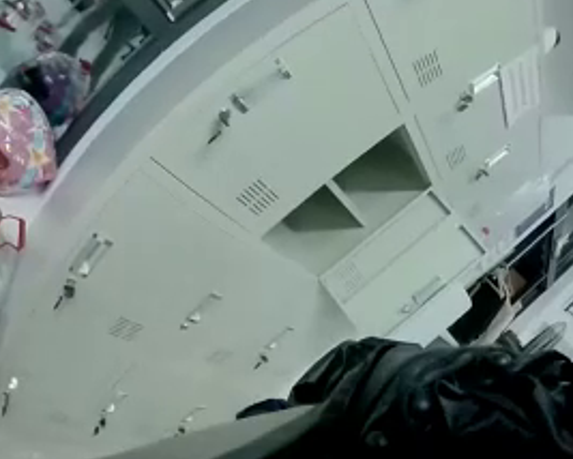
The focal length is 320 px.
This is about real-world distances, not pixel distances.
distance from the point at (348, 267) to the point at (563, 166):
198.8 cm
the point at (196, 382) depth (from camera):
99.6 cm
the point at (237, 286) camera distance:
81.9 cm
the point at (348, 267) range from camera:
89.1 cm
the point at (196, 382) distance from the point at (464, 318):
205.3 cm
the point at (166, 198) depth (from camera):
62.9 cm
